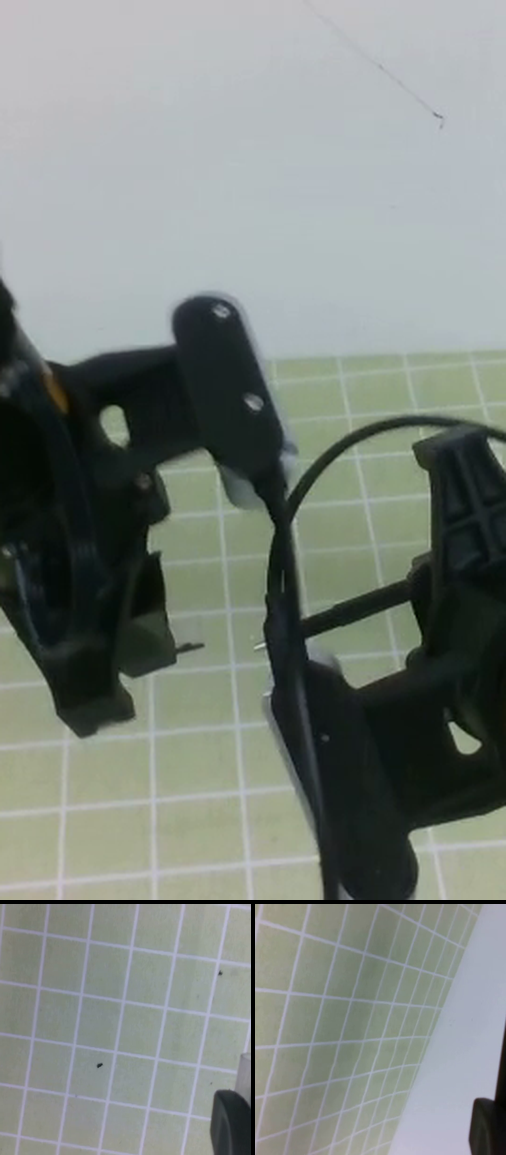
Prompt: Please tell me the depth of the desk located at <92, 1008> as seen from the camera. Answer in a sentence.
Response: Along the camera's viewing axis, the desk located at <92, 1008> is 11.7 inches out.

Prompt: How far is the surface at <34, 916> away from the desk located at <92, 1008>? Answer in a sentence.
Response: The actual distance between the surface at <34, 916> and the desk located at <92, 1008> is close to 3.9 inches.

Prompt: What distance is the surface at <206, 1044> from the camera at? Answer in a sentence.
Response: From where the picture was taken, the surface at <206, 1044> is about 11.6 inches away.

